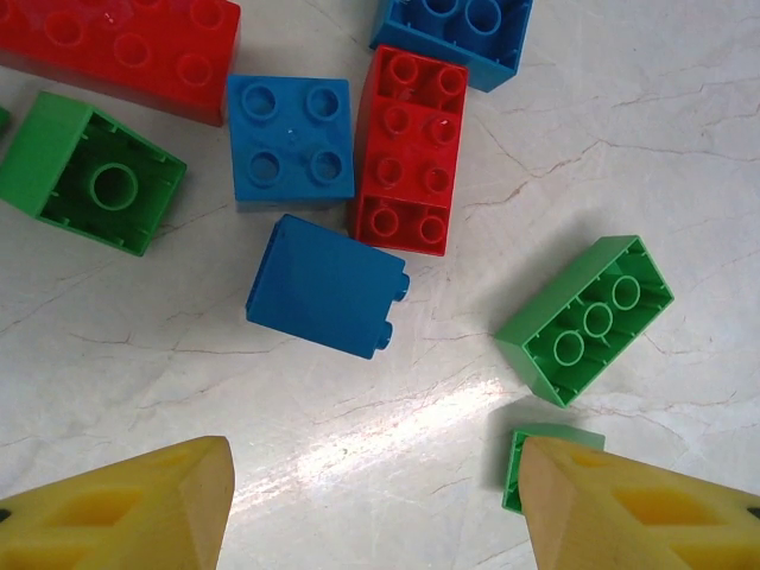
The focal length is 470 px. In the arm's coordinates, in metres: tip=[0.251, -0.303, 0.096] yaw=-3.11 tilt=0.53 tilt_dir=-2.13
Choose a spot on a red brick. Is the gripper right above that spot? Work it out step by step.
Red brick: pixel (409, 149)
Spot straight below the gripper: (309, 382)
Gap right in the image ≈ 0.029 m
Gap up in the image ≈ 0.078 m
Image right, in the arm's axes = (cos(yaw), sin(yaw)) = (cos(-3.11), sin(-3.11)) = (-1.000, -0.032)
Image up, in the arm's axes = (-sin(yaw), cos(yaw)) = (0.032, -1.000)
Move = gap right · image right + gap up · image up = 0.029 · (-1.000, -0.032) + 0.078 · (0.032, -1.000) = (-0.027, -0.079) m
Goal = tip + move = (0.251, -0.303) + (-0.027, -0.079) = (0.224, -0.382) m
Length of the move = √((-0.027)² + (-0.079)²) = 0.083 m
Lined up (within 0.02 m)? 0.083 ≥ 0.02, so no
